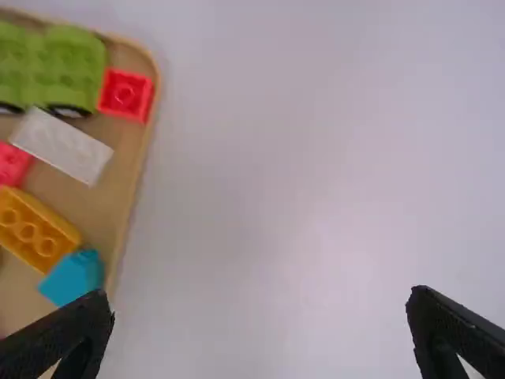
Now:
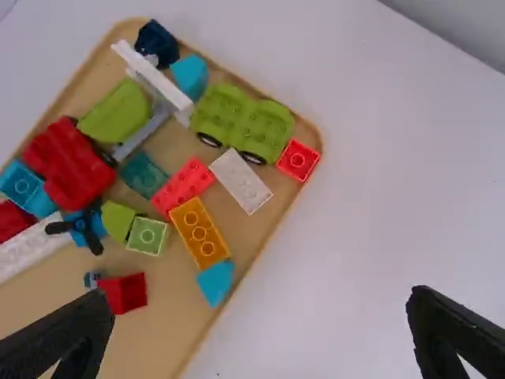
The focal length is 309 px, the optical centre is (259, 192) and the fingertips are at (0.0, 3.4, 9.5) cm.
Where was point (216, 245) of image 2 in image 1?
[56, 237]
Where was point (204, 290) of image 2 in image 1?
[54, 299]
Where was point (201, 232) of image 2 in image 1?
[30, 229]
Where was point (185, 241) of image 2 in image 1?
[9, 248]
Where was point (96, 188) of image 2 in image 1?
out of view
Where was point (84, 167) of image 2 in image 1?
out of view
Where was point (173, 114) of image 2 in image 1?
out of view
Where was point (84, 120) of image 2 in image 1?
out of view
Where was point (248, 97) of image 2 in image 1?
[28, 31]
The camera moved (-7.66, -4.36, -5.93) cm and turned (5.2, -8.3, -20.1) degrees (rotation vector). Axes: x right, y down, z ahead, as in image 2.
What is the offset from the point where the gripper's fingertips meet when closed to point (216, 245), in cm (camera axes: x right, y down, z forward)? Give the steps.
Match in image 1: (56, 237)
Lens distortion: small
Corrected for the turn = (56, 237) rotated by (-5.2, 8.3, 20.1) degrees = (106, 200)
Disparity in x = 106 - 216 = -110 px
Pixels from centre = 106 - 259 = -153 px
Depth = (focal length * move right - pixels from centre * move ahead) / disparity = (309 * (-7.66) - (-153) * (-5.93)) / (-110) = (-2366.94 - 907.29) / (-110) = -3274.23 / (-110) = 29.8 cm
Right of the camera = (x - centre x) * depth / focal length = (216 - 259) * 29.8 / 309 = -4.1 cm
Down from the camera = (y - centre y) * depth / focal length = (245 - 192) * 29.8 / 309 = 5.1 cm
From the fingertips = (right, down, depth) - fingertips = (-4.1, 5.1, 29.8) - (0.0, 3.4, 9.5) = (-4.1, 1.7, 20.3) cm
Is that point where the fingertips would close? no
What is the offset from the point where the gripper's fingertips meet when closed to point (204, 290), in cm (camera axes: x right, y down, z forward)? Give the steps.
Match in image 1: (54, 299)
Lens distortion: small
Corrected for the turn = (54, 299) rotated by (-5.2, 8.3, 20.1) degrees = (82, 254)
Disparity in x = 82 - 204 = -122 px
Pixels from centre = 82 - 259 = -177 px
Depth = (focal length * move right - pixels from centre * move ahead) / disparity = (309 * (-7.66) - (-177) * (-5.93)) / (-122) = (-2366.94 - 1049.61) / (-122) = -3416.55 / (-122) = 28.0 cm
Right of the camera = (x - centre x) * depth / focal length = (204 - 259) * 28.0 / 309 = -5.0 cm
Down from the camera = (y - centre y) * depth / focal length = (290 - 192) * 28.0 / 309 = 8.9 cm
From the fingertips = (right, down, depth) - fingertips = (-5.0, 8.9, 28.0) - (0.0, 3.4, 9.5) = (-5.0, 5.5, 18.5) cm
Is that point where the fingertips would close? no
